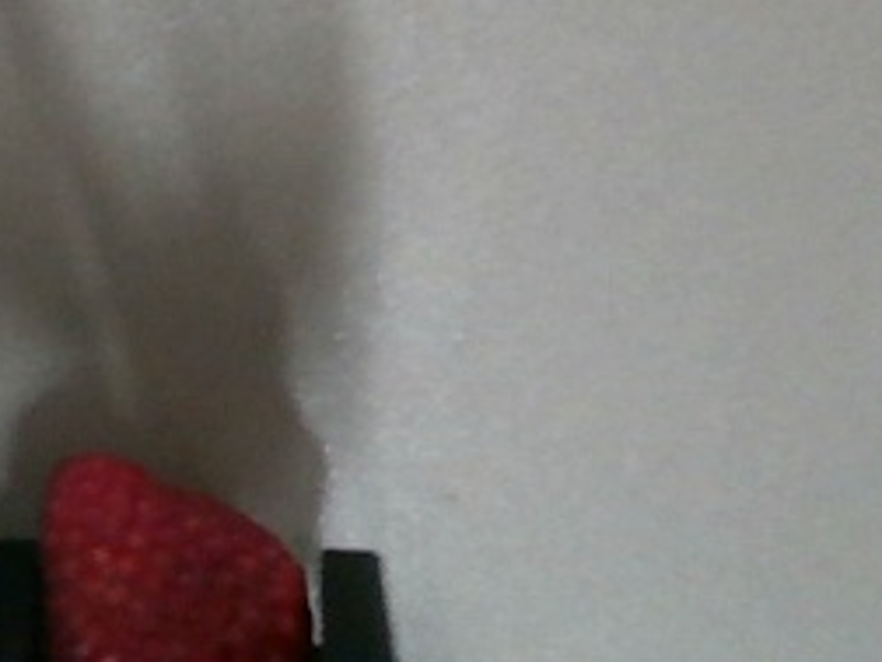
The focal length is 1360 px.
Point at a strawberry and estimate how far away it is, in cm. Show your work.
Position in the image: (173, 632)
Endpoints: (43, 632), (313, 632)
Size in pixels = 313 − 43 = 270 px
Actual size ≈ 2.9 cm
Distance = focal length × actual size ÷ size in pixels = 1360 × 2.9 ÷ 270 = 14.6 cm
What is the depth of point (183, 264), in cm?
14.7
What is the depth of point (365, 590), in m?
0.15
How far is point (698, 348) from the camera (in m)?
0.17
